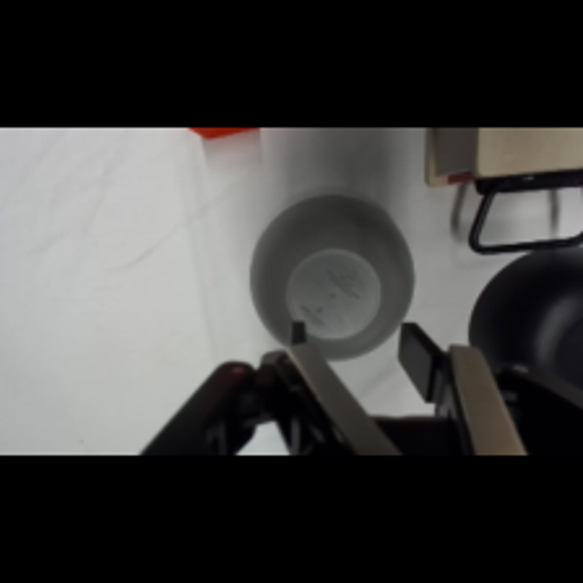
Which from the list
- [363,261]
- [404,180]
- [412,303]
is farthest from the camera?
[412,303]

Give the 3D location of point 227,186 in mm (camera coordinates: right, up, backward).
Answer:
(-67, 114, -327)

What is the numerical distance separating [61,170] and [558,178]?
1.541ft

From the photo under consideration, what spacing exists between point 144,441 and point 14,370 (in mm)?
182

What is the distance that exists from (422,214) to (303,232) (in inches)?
5.24

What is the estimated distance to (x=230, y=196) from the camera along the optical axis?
0.33m

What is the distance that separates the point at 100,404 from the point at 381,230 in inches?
15.58

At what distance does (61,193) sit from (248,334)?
0.25 metres

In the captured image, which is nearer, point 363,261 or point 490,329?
point 363,261

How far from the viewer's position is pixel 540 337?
30.2 centimetres

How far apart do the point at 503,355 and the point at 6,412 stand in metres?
0.60

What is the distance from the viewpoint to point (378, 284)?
283 mm

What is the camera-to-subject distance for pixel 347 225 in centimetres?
28.7

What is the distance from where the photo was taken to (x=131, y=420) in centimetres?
40.0

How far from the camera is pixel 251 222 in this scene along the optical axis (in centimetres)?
33.4

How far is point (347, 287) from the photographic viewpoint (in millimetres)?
280

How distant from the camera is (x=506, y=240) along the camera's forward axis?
327 mm

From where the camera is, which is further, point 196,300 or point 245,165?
point 196,300

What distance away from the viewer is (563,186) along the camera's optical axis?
0.27 meters

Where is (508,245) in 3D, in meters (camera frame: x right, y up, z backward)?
(0.197, 0.045, -0.287)

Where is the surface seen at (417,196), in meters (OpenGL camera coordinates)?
(0.128, 0.101, -0.321)

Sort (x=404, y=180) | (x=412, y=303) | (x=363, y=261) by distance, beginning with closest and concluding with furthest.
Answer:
(x=363, y=261)
(x=404, y=180)
(x=412, y=303)

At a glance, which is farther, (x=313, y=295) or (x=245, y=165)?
(x=245, y=165)
